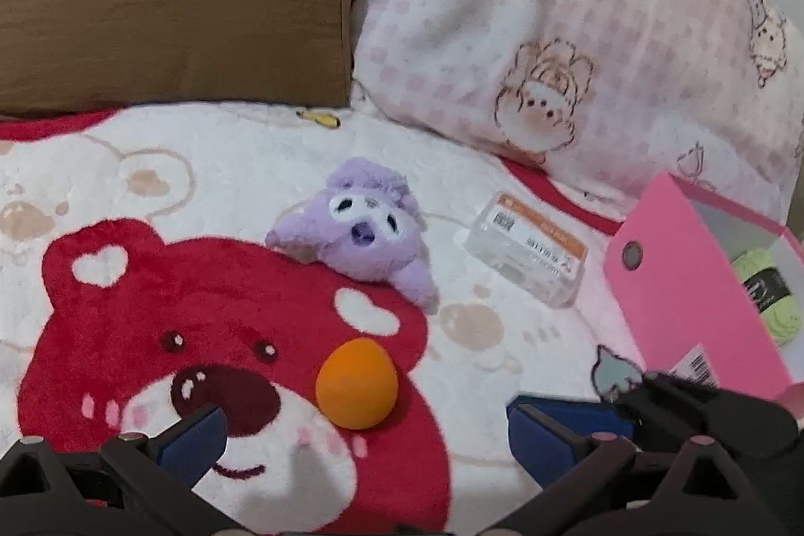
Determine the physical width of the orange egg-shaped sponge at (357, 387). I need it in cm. 4.4 cm
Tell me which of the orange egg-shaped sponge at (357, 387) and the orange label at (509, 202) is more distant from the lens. the orange label
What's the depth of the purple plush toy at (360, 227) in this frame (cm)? 27.6 cm
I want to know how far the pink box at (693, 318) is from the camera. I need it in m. 0.268 m
